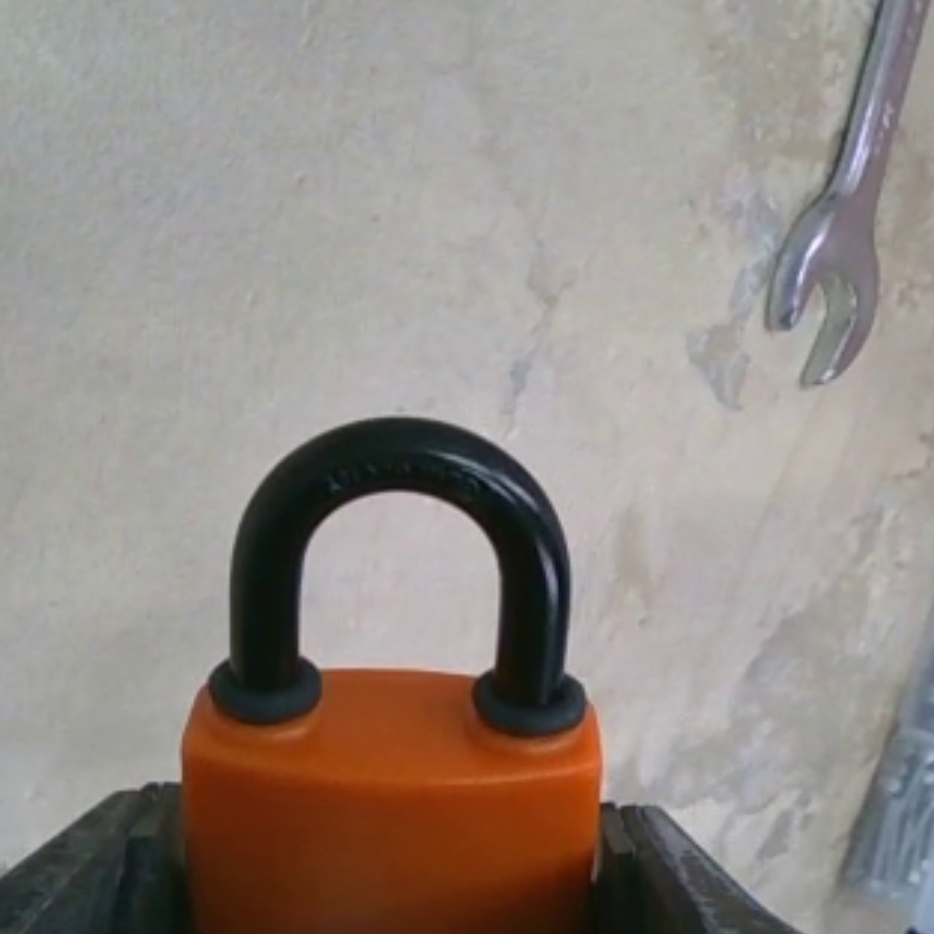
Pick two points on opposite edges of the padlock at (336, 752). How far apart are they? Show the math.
Physical span ≈ 4.0 cm
Endpoints: (183, 746), (600, 763)
Span in pixels = √((600 − 183)² + (763 − 746)²) = 417 px
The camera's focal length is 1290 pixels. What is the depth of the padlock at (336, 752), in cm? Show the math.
Depth = focal length × physical span / span in pixels = 1290 × 4.0 / 417 = 12.4 cm
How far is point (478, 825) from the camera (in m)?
0.12
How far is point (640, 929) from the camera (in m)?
0.11
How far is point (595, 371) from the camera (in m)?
0.31
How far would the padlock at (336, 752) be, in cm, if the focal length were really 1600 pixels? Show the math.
Depth = focal length × physical span / span in pixels = 1600 × 4.0 / 417 = 15.3 cm
